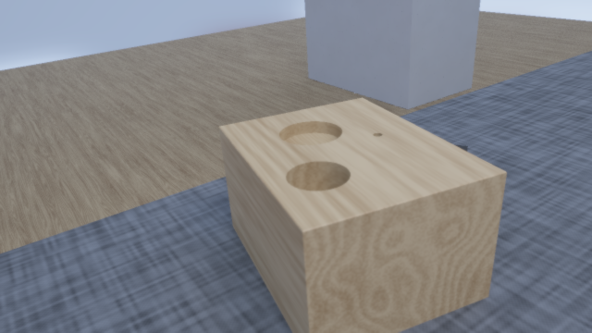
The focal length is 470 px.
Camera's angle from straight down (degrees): 64
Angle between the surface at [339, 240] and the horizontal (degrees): 90
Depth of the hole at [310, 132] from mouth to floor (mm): 8
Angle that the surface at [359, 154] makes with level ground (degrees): 0
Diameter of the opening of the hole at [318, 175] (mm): 33
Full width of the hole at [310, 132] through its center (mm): 39
